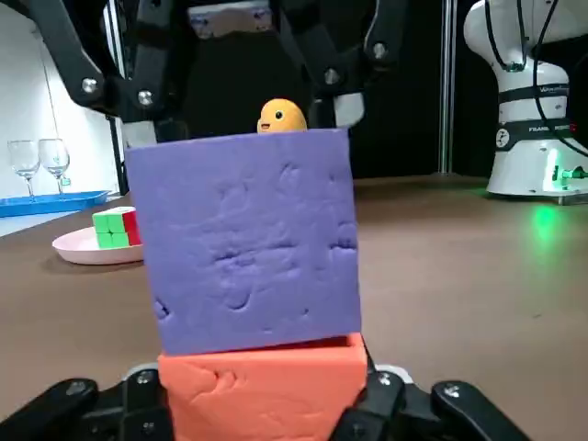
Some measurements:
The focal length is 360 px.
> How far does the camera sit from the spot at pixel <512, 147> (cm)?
Around 67.8 centimetres
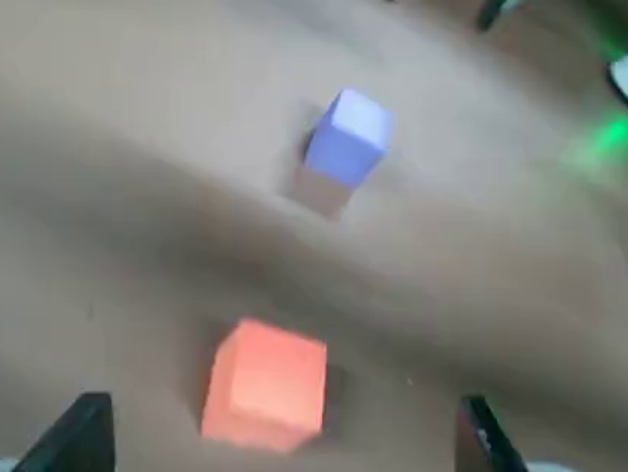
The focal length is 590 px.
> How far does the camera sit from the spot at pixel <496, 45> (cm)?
Around 89.7 centimetres
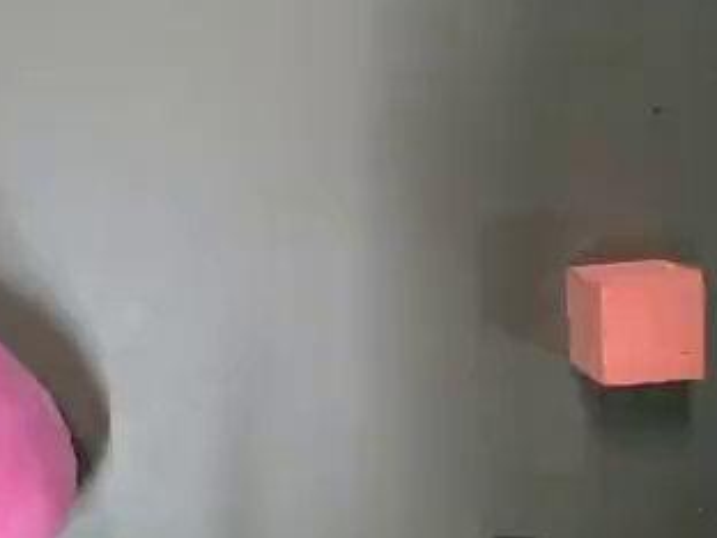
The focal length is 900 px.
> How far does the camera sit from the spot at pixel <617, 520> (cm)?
Around 60.4 centimetres
